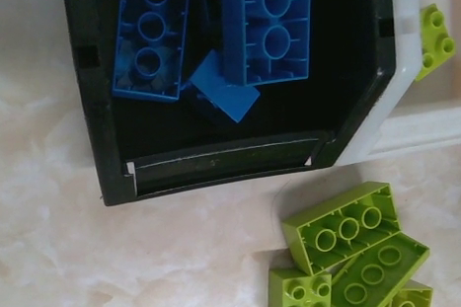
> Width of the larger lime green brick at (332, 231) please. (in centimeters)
3.5
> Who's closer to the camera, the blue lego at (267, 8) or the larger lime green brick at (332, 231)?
blue lego
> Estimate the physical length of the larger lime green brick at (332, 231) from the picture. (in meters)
0.066
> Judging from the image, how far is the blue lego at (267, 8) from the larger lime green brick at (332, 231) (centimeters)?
12.4
